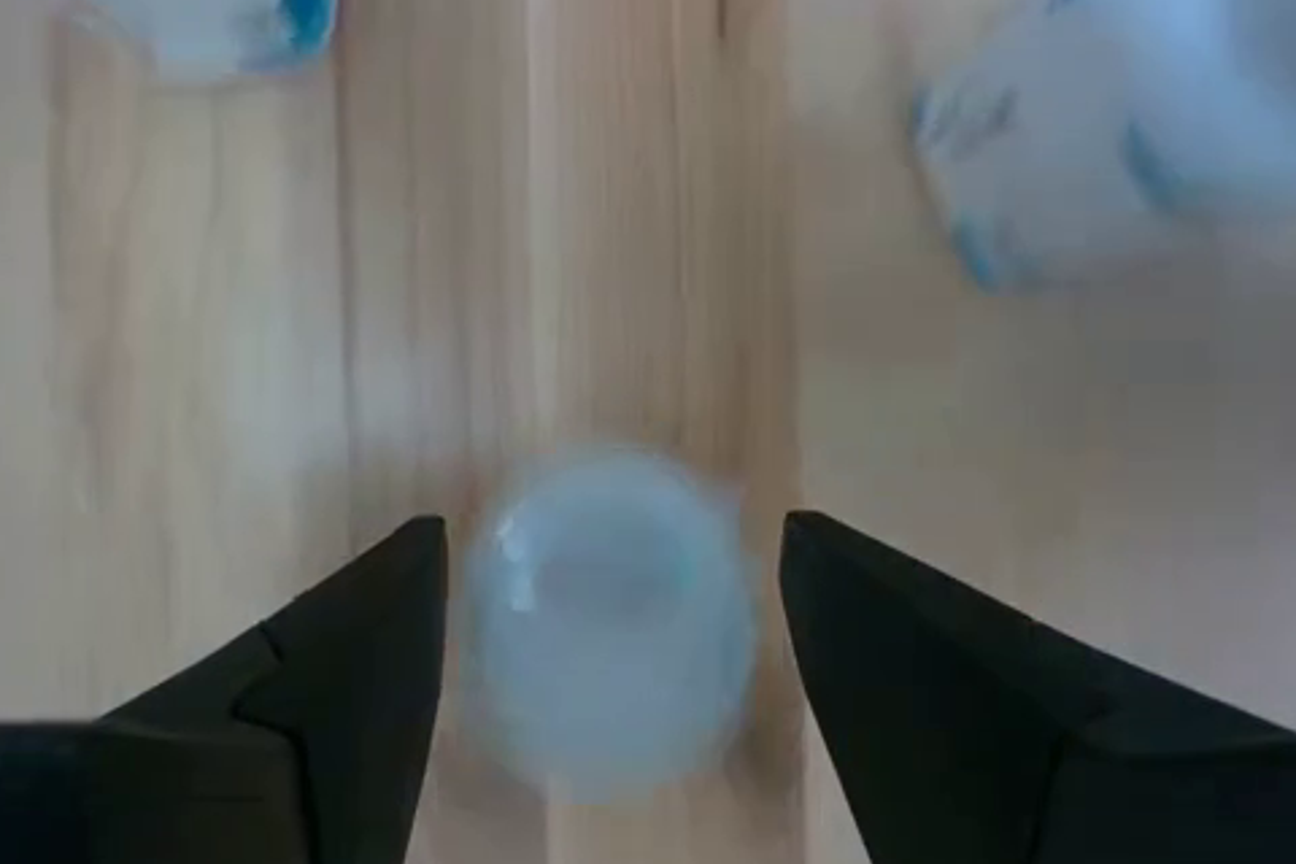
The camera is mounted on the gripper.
### Hey, how wide's the small pale bottle?
1.8 in

